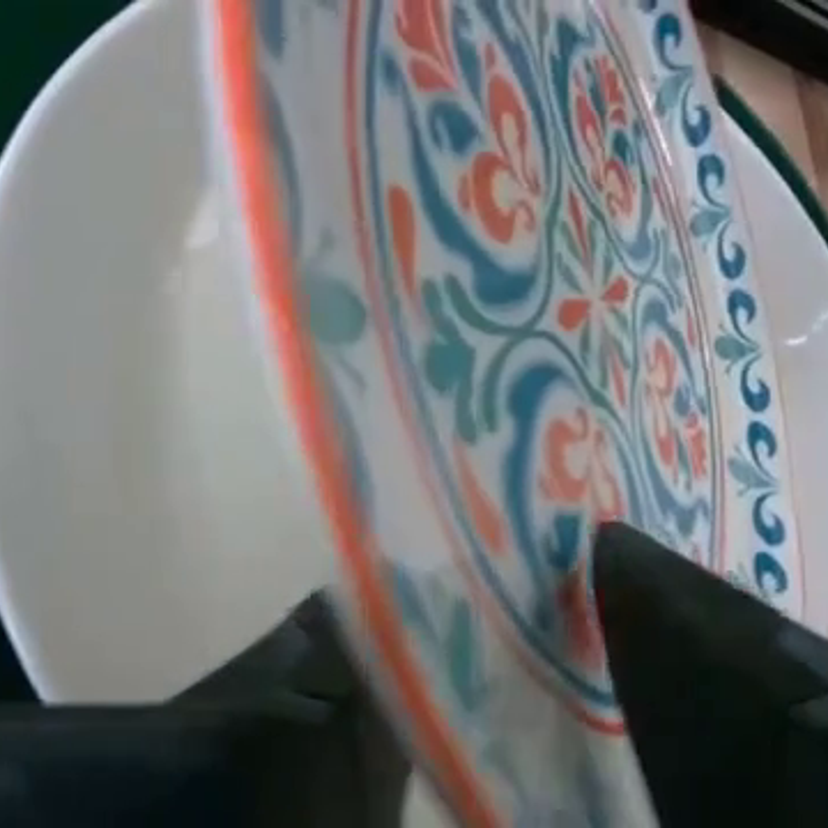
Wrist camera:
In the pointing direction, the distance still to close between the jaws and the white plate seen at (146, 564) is 0.6 cm.
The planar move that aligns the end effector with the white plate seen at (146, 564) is 5.8 cm left and 0.6 cm down.
